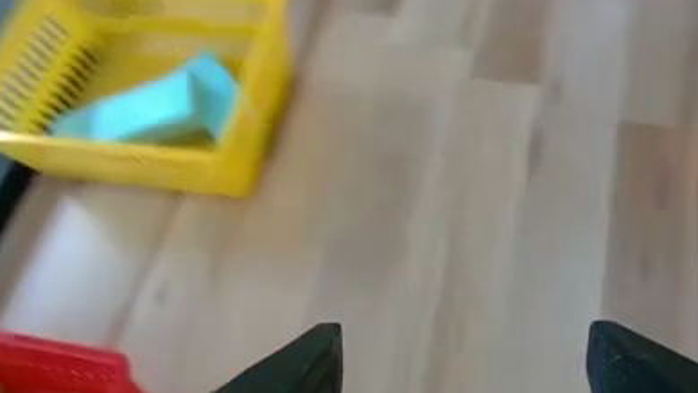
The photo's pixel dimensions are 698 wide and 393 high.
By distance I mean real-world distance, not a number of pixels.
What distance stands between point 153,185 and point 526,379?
22.3cm

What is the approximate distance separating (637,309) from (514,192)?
8.2cm

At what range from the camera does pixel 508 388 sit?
0.786 ft

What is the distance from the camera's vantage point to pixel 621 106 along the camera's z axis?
0.979ft

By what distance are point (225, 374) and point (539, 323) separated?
147 mm

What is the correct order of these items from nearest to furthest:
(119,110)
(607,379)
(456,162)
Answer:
1. (607,379)
2. (456,162)
3. (119,110)

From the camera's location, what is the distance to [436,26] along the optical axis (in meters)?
0.35

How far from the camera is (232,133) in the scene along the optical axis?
280 mm

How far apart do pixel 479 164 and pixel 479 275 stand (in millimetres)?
63

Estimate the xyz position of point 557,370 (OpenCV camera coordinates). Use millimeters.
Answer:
(90, 76, 238)

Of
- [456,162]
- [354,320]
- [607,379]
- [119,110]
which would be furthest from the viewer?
[119,110]

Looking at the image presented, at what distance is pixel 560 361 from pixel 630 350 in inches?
6.70

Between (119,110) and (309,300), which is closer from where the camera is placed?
(309,300)

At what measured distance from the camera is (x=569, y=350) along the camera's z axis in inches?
9.51

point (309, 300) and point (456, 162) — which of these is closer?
point (309, 300)

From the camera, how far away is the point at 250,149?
31.3 centimetres

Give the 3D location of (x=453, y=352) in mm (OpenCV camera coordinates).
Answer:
(47, 70, 253)

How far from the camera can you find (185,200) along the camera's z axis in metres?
0.33

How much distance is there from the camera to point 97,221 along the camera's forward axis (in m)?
0.34

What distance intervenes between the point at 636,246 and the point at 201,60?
0.833ft

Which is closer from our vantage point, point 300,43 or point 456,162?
point 456,162

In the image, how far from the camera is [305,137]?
1.096ft

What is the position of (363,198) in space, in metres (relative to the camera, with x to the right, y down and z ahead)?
(0.008, 0.001, 0.306)
